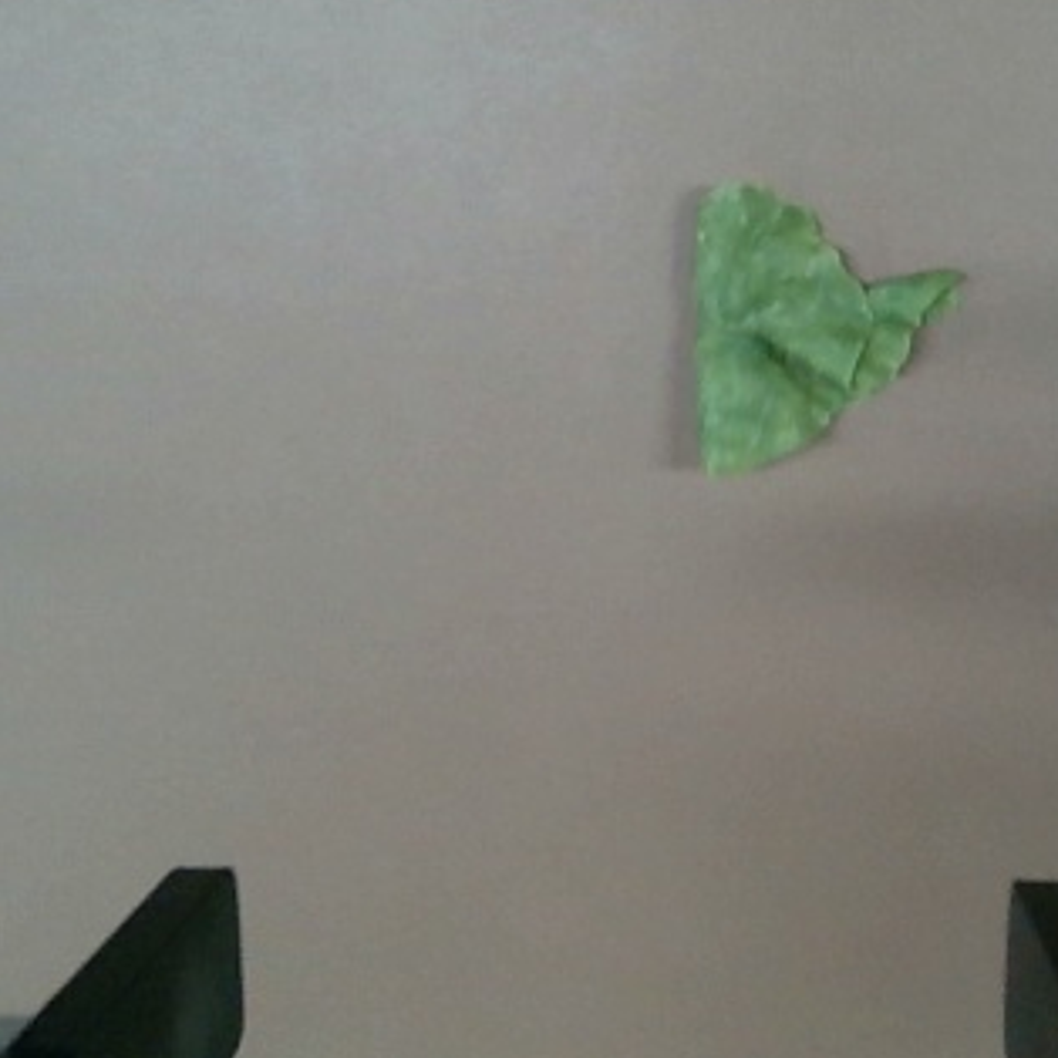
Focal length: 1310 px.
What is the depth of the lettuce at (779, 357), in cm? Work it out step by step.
Real size ≈ 10.3 cm
Opposite edges: (729, 474), (831, 239)
Size in pixels = √((831 − 729)² + (474 − 239)²) = 256 px
Depth = focal length × real size ÷ size in pixels = 1310 × 10.3 ÷ 256 = 52.7 cm
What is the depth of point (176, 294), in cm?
53.1
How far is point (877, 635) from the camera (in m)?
0.554
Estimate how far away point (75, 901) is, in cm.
58.7
